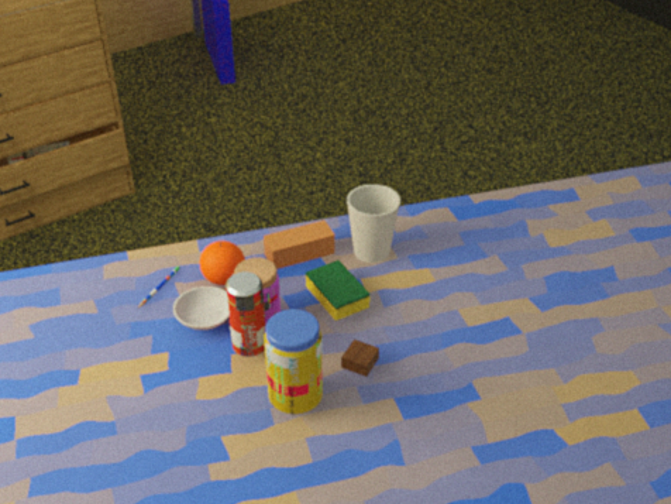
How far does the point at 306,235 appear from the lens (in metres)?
1.537

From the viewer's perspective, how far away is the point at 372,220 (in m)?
1.472

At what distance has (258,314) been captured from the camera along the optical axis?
1.317 meters

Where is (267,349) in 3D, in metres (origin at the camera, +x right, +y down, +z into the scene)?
(-0.094, 0.134, 1.216)

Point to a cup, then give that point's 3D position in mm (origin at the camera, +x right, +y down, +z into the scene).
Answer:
(372, 228), at (62, -39, 1484)

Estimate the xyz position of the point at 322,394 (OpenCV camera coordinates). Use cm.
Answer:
(-2.0, 20.9, 129.2)

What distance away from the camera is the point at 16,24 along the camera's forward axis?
2.750 meters

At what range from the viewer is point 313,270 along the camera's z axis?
4.853 ft

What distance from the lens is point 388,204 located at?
1.536 meters

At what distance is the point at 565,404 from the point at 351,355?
0.326 m

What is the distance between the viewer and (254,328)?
4.354ft

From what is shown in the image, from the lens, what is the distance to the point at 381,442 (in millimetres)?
1237

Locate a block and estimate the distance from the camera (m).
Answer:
(299, 244), 1.518 m

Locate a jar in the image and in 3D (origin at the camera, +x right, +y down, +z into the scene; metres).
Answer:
[293, 362], at (-0.056, 0.150, 1.202)
